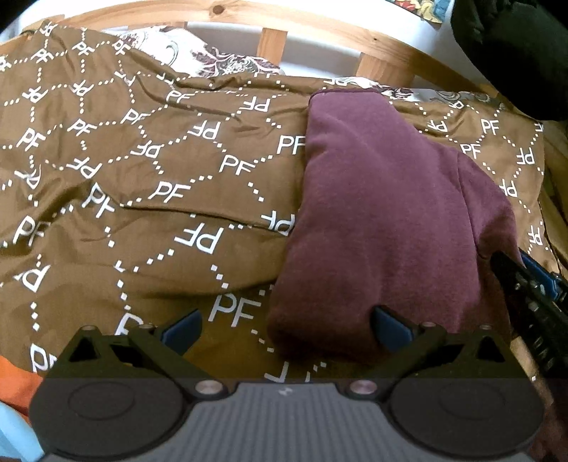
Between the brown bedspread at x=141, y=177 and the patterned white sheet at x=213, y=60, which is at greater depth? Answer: The patterned white sheet
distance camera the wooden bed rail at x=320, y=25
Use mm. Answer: 334 mm
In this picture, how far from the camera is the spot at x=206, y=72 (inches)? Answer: 13.3 in
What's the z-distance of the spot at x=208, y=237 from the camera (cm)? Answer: 19.8 cm
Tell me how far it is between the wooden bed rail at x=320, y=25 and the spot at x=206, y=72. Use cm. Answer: 21.4 cm
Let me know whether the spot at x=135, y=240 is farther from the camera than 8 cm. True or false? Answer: True
